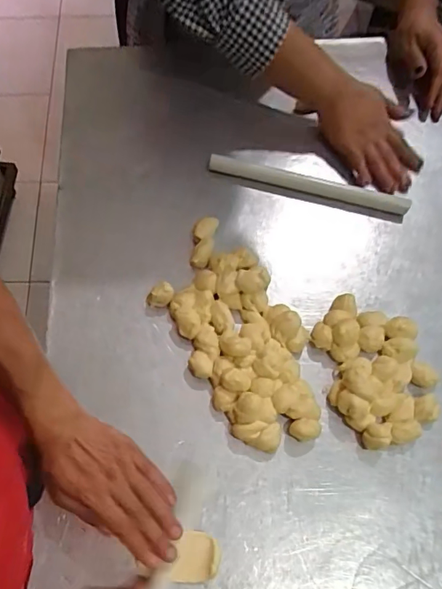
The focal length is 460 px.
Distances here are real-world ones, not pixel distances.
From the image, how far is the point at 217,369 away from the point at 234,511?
0.530 ft

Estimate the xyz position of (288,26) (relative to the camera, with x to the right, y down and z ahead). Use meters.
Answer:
(0.078, -0.318, 0.671)

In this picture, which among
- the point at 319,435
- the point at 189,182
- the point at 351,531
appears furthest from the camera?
the point at 189,182

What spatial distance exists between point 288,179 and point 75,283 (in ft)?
1.059

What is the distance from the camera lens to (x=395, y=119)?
29.22 inches

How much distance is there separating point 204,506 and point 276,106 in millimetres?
574

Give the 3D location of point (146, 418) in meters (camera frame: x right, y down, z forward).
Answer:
(-0.091, 0.153, 0.532)

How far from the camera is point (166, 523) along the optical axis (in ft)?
1.405

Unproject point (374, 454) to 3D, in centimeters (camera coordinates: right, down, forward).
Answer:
(17.7, 19.0, 52.4)

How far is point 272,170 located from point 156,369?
0.320 m

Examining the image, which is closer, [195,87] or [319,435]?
[319,435]

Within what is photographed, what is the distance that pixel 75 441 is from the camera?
44.8cm

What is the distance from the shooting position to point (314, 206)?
0.685 metres

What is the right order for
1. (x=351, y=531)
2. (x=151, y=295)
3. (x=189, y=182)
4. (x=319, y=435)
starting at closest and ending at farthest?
(x=351, y=531), (x=319, y=435), (x=151, y=295), (x=189, y=182)

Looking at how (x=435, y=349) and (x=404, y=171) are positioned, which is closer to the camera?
(x=435, y=349)

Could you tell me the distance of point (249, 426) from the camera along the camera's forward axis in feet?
1.649

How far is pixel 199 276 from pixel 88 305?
145mm

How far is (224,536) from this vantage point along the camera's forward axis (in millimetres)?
463

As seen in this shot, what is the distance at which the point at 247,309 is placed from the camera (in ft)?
1.930

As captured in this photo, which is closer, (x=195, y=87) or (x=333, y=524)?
(x=333, y=524)

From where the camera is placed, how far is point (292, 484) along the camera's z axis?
19.73 inches

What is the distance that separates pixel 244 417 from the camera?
0.501 m

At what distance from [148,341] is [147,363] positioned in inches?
1.15
